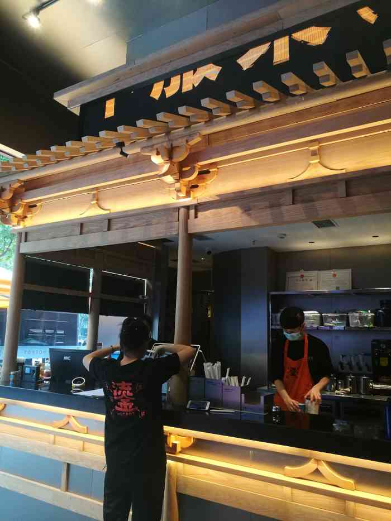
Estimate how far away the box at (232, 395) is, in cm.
275.0
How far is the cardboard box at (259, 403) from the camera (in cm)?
263.3
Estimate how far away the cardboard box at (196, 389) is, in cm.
289.2
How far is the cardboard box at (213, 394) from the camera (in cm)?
277.4
